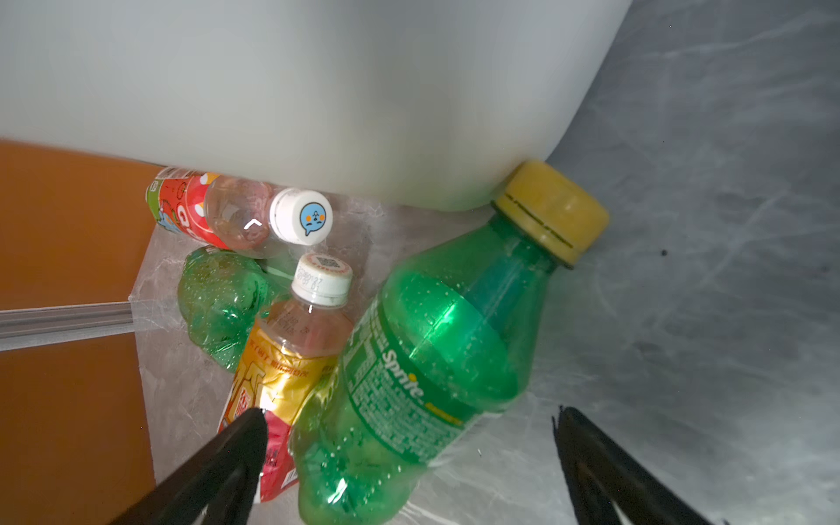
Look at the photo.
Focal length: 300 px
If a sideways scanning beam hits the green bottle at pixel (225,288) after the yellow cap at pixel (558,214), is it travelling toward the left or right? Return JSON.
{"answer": "left"}
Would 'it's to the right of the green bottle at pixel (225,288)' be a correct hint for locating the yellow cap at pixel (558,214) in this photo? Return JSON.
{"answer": "yes"}
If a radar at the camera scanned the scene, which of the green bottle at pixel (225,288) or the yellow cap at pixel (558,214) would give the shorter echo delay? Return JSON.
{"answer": "the yellow cap"}
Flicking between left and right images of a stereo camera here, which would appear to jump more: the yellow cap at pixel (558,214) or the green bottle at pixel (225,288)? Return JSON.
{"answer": "the yellow cap"}
